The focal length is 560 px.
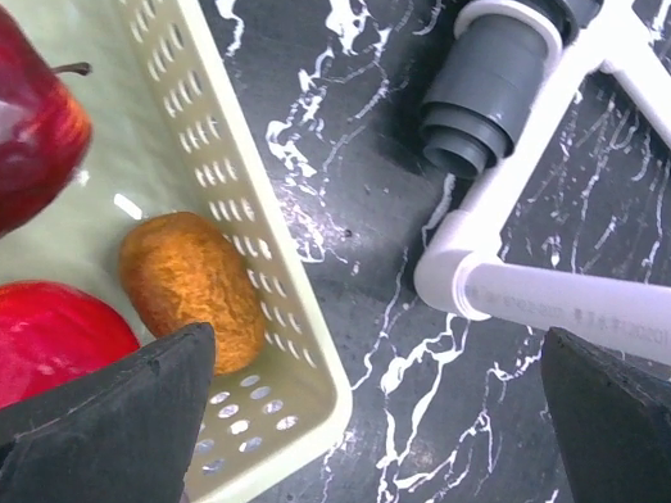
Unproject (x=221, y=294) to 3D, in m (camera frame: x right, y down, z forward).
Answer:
(-0.041, 0.016, 0.207)

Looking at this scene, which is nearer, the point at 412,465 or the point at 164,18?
the point at 164,18

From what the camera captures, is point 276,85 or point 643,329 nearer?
point 643,329

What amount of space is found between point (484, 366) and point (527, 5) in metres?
0.20

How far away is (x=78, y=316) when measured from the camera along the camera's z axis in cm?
18.9

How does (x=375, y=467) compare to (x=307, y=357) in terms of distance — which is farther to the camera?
(x=375, y=467)

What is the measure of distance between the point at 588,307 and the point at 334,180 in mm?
141

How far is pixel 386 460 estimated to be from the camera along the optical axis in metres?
0.30

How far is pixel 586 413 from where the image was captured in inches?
4.33

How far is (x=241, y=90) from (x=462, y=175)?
115 mm

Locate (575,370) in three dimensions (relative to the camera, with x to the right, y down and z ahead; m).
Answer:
(0.053, 0.026, 0.117)

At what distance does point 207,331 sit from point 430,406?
0.656 feet

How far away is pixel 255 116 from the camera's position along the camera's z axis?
26.5 centimetres

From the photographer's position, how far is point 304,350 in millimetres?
210

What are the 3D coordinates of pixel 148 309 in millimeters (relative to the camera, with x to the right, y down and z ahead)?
(-67, 21, 207)

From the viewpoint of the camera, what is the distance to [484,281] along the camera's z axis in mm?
243

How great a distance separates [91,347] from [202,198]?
0.264 feet

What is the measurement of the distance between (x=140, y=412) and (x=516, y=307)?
16.2 cm

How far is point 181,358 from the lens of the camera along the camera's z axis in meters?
0.13

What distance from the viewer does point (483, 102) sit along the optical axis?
0.831 feet

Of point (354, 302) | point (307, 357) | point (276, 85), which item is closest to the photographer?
point (307, 357)

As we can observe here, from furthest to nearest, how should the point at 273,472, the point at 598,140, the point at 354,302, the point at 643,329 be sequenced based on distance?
the point at 598,140
the point at 354,302
the point at 273,472
the point at 643,329

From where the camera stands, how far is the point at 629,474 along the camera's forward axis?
90mm
